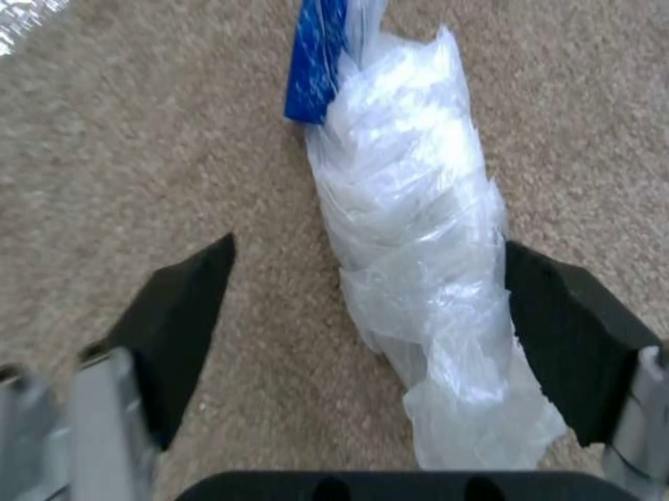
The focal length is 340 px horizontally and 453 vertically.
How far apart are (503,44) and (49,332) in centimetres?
19.3

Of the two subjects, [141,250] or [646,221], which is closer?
[141,250]

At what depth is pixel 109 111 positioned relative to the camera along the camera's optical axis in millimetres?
120

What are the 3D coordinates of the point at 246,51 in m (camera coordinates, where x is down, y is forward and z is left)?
(-0.057, 0.129, 0.034)

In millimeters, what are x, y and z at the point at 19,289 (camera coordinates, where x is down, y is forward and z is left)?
(10, 110, 103)

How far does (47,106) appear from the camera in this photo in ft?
0.38

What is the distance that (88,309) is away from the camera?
0.371 feet

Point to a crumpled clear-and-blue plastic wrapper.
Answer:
(412,229)

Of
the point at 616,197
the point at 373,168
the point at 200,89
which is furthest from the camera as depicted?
the point at 616,197

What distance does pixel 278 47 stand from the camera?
5.18 inches

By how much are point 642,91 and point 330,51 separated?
0.497 feet

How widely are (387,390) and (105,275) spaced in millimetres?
104

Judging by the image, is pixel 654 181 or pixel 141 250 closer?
pixel 141 250

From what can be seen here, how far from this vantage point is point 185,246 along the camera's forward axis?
120 mm

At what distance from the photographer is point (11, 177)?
11.3 cm

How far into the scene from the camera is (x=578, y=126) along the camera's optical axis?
5.88 inches

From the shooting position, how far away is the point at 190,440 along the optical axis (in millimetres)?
114

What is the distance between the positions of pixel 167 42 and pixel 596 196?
183 millimetres
